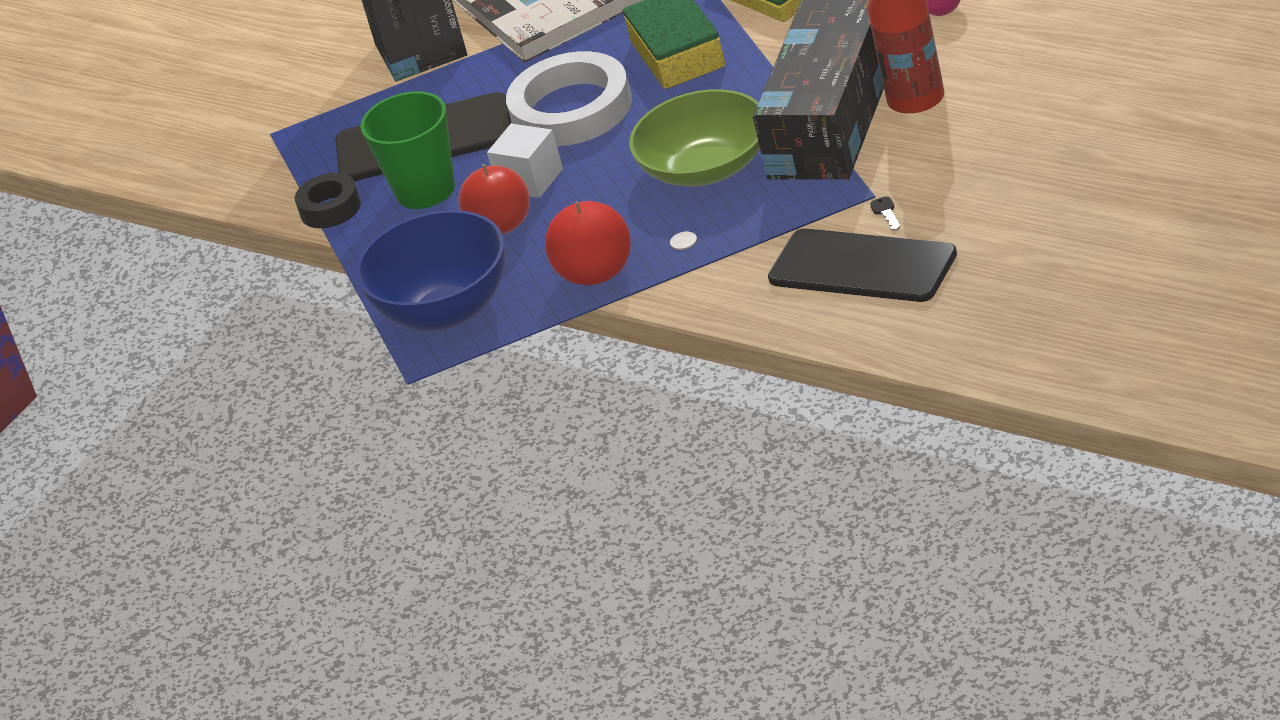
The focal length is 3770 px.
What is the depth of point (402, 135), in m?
3.28
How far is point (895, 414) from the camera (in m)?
4.20
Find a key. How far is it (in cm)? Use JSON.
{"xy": [885, 210], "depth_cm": 311.7}
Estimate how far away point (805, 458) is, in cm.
417.0
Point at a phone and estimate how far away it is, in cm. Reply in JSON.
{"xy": [863, 265], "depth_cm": 305.6}
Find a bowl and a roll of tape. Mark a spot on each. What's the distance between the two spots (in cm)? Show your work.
Bowl: pixel (433, 269), depth ≈ 316.8 cm
Roll of tape: pixel (568, 75), depth ≈ 335.4 cm
Gap across the image ≈ 20.8 cm
Depth gap = 335.4 − 316.8 = 18.6 cm
Distance = √(gap across the image² + depth gap²) = √(20.8² + 18.6²) = 27.9 cm
